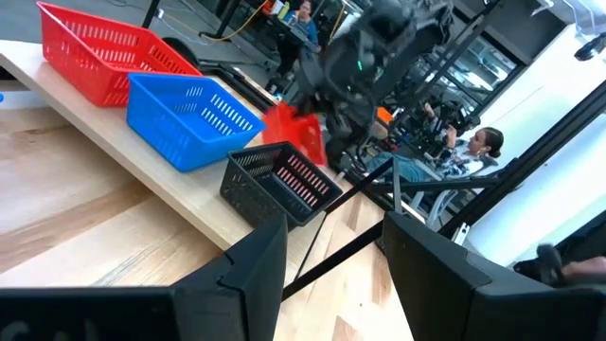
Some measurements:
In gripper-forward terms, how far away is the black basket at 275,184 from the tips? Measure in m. 0.329 metres
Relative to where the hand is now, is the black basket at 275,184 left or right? left
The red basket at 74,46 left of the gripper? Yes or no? yes
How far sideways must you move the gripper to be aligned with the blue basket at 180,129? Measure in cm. left: 13.8 centimetres
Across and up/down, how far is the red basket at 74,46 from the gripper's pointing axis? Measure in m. left: 0.242 metres and up: 0.071 metres
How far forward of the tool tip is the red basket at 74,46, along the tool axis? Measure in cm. 23.0 centimetres
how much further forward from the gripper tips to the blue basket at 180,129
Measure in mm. 210 millimetres
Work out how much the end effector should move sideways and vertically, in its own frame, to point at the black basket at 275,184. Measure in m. left: 0.058 metres and down: 0.116 metres
